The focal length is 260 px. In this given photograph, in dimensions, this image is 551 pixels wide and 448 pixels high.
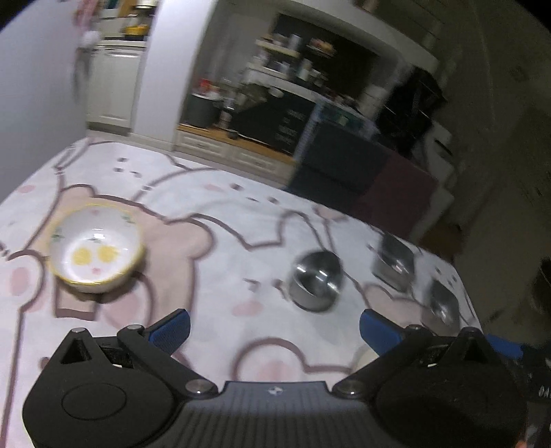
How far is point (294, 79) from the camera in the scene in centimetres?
170.0

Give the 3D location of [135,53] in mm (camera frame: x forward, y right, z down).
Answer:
(1396, -1136, -1621)

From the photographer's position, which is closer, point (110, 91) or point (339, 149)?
point (339, 149)

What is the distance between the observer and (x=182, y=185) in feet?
1.643

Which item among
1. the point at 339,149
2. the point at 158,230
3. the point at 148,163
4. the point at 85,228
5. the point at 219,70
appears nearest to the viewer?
the point at 85,228

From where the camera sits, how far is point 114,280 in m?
0.270

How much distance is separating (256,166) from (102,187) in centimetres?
183.7

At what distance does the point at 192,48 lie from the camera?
1.409 m

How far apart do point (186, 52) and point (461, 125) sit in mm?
2332

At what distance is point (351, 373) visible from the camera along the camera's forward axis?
34.5 centimetres

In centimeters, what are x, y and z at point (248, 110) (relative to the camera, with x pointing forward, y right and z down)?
(187.6, -21.7, -115.8)

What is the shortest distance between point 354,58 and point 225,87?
3.852 ft

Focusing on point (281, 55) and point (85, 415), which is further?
point (281, 55)

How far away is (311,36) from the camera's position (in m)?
1.585

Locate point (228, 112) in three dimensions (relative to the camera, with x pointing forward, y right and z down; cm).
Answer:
(194.8, -40.0, -118.8)

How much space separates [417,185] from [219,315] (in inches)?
81.95

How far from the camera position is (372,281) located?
1.681 feet

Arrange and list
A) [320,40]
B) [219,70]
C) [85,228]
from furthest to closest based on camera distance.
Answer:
[219,70] → [320,40] → [85,228]

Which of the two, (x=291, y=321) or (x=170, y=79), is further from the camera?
(x=170, y=79)

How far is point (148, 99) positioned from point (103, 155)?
1729mm

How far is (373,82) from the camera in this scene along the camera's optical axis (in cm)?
178.3

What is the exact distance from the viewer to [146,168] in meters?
0.501

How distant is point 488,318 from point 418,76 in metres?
2.386
